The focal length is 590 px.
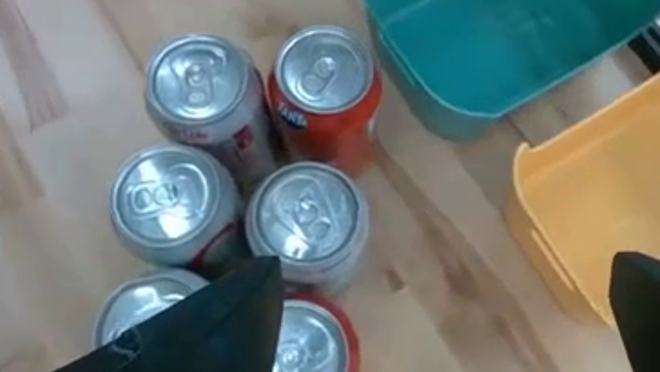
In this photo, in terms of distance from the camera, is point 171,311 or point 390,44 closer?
point 171,311

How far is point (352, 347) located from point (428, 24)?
28.6cm

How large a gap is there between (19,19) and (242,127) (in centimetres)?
25.5

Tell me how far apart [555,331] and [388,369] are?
0.122 m

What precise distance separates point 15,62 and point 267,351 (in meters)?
0.446

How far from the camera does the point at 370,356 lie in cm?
40.1

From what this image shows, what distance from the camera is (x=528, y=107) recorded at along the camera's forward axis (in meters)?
0.454

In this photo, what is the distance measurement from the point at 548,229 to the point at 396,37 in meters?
0.192

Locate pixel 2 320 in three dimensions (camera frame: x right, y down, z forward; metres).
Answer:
(-0.211, 0.088, 0.413)

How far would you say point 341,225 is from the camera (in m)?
0.305

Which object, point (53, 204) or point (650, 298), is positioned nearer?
point (650, 298)

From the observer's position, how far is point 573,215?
42.5 cm

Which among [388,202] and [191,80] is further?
[388,202]

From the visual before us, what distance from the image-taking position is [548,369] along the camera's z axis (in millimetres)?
395

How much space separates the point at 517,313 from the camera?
1.335ft

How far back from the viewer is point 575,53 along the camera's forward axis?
0.462 meters

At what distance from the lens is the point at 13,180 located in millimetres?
441

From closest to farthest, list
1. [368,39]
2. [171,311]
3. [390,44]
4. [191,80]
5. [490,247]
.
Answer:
[171,311], [191,80], [390,44], [490,247], [368,39]

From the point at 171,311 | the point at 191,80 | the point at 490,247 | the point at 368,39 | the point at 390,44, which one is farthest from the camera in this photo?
the point at 368,39

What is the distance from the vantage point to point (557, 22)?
0.471 metres

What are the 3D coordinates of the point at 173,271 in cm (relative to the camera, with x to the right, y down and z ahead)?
(-7.7, 4.3, 30.7)

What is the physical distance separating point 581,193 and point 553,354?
0.401ft

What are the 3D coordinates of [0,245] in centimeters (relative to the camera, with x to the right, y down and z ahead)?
(-21.9, 4.0, 42.7)
